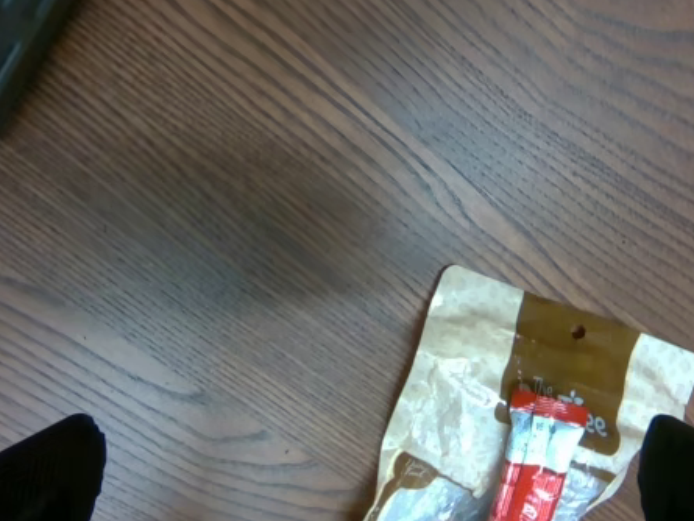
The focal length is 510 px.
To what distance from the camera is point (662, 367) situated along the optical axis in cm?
26.0

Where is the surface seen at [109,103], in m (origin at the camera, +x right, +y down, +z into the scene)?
(-0.101, -0.067, 0.219)

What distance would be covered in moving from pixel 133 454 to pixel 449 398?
16.6cm

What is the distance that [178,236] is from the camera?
0.235 m

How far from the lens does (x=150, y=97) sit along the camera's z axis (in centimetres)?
21.9

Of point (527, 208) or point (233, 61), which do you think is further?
point (527, 208)

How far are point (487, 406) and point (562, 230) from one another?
0.093 meters

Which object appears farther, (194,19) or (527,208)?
(527,208)

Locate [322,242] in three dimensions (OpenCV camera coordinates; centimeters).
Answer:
(-1.2, -0.8, 23.9)

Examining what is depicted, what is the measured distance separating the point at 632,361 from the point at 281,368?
0.594ft

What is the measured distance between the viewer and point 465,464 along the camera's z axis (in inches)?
9.96

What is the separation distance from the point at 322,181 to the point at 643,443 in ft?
0.568

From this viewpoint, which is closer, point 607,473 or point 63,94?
point 63,94

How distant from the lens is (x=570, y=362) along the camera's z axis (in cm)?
24.9

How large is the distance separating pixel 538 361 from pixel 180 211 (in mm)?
186

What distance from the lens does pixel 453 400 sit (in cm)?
24.4

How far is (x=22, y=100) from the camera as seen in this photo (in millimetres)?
218

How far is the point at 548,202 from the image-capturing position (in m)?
0.238

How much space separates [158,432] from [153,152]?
0.141 m

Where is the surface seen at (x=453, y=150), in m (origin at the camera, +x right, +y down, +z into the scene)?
(0.048, -0.050, 0.230)

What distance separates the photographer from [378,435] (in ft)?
0.874
